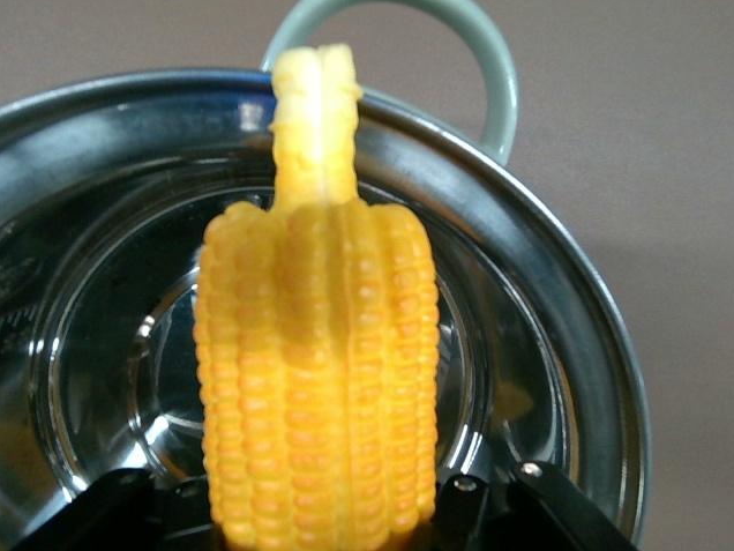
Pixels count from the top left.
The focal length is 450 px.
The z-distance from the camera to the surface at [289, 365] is 9 centimetres.
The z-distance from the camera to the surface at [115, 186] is 13 centimetres.
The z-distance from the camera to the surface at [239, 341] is 9 centimetres.
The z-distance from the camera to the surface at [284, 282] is 9 centimetres.
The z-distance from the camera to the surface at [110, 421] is 20 centimetres.
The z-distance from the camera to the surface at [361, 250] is 9 centimetres.
